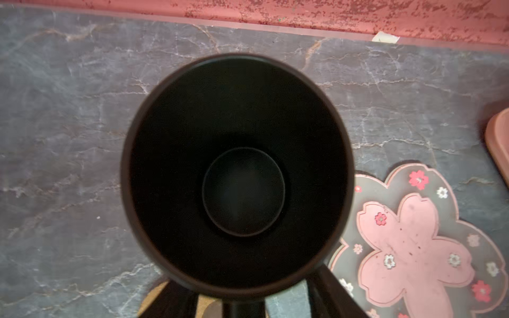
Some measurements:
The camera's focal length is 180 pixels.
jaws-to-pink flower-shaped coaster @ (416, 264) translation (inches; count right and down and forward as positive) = 5.5, 2.2, 1.3
